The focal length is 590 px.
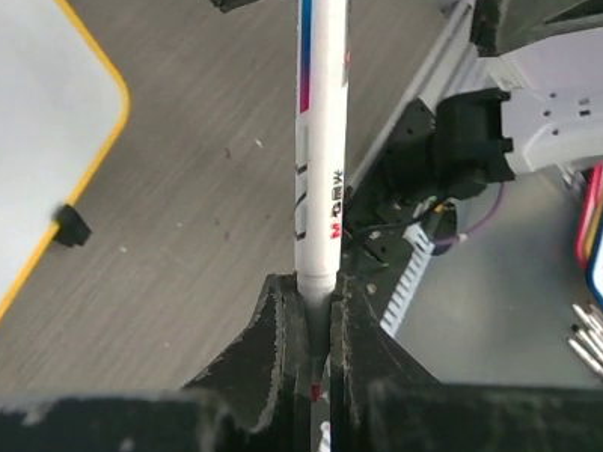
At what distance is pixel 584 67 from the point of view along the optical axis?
771 millimetres

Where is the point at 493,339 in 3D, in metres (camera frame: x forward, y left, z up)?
(0.680, -0.223, -0.132)

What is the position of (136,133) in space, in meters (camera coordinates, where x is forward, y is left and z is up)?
(0.465, 0.128, 0.072)

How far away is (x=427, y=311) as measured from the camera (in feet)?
2.046

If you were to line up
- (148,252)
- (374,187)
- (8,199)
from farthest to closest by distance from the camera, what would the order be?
(374,187) → (148,252) → (8,199)

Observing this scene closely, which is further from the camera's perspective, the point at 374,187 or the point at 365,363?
the point at 374,187

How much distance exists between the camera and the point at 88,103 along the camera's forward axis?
396 millimetres

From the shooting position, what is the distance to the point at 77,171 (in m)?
0.397

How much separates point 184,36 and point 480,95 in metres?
0.262

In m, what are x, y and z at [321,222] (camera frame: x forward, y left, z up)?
(0.124, -0.004, 0.001)

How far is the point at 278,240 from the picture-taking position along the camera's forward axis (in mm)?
528

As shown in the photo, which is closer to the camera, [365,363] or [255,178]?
[365,363]

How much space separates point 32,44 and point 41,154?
0.215 feet

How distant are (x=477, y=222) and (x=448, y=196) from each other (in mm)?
166

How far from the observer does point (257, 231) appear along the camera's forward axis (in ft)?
1.693

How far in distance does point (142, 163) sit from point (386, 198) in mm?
253

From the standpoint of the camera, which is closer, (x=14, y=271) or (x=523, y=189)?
(x=14, y=271)

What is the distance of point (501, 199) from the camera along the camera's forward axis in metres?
0.742

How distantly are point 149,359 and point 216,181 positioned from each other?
0.153 meters

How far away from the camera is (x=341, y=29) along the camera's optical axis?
4.41 inches

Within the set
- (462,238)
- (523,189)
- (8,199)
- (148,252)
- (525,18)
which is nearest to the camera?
(525,18)

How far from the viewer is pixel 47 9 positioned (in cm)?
35.7

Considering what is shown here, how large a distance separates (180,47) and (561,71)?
1.798ft
